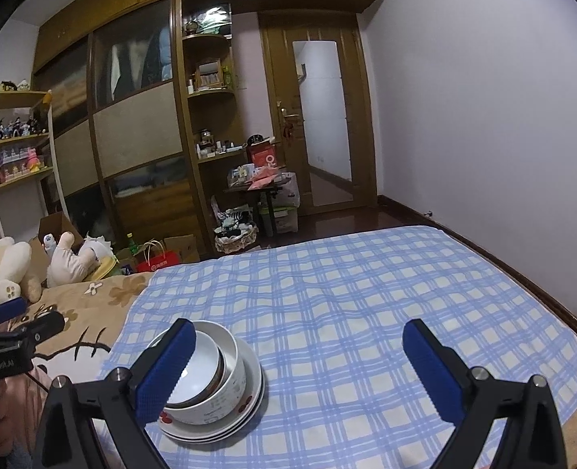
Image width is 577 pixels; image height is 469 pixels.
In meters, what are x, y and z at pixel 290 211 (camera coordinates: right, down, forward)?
(0.013, -0.169, 1.837)

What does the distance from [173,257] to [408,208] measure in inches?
69.04

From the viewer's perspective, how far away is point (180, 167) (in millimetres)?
1483

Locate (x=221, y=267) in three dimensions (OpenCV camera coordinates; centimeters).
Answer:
(-17.4, 8.4, 61.8)

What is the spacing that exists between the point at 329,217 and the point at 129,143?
171.8cm

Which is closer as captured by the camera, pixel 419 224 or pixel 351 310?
pixel 351 310

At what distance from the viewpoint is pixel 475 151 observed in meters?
1.028

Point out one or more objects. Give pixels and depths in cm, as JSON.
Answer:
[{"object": "stacked bowls", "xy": [216, 368], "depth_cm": 23.7}, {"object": "bed", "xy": [341, 304], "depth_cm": 42.0}, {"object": "wooden door", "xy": [321, 123], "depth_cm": 203.5}, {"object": "checked cloth", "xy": [361, 304], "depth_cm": 41.1}, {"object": "tall wooden wardrobe", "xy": [140, 143], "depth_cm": 130.6}]

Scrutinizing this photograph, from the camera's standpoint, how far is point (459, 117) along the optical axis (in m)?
1.078

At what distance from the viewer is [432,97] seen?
1240mm

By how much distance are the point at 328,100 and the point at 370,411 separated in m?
2.245

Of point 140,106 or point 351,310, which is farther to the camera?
point 140,106

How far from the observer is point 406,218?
192.0 centimetres

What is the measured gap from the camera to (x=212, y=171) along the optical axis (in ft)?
5.344

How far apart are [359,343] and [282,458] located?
200mm

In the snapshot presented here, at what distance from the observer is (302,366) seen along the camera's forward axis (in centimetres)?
31.6

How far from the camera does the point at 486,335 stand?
0.266 metres

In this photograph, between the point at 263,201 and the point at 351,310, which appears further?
the point at 263,201
